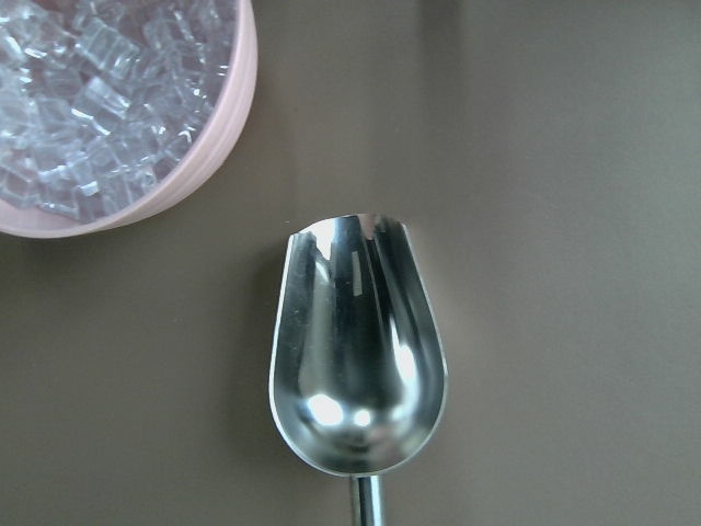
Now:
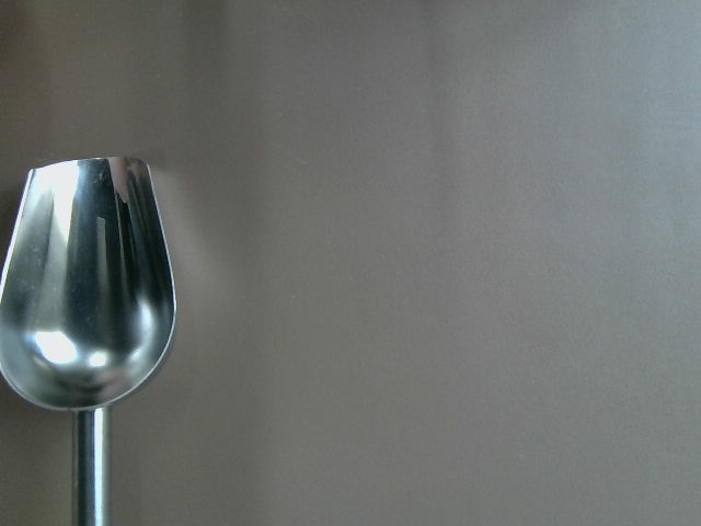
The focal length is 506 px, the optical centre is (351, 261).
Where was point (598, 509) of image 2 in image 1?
out of view
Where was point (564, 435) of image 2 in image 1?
out of view
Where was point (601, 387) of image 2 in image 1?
out of view
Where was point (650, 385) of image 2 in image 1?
out of view
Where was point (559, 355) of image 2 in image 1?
out of view
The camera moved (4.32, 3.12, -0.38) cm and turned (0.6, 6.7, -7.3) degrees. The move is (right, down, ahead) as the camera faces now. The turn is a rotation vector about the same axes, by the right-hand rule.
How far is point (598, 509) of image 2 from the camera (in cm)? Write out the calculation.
In image 1: out of view, so can't triangulate
Estimated depth ≈ 31.8 cm
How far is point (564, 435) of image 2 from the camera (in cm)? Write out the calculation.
In image 1: out of view, so can't triangulate
Estimated depth ≈ 31.8 cm
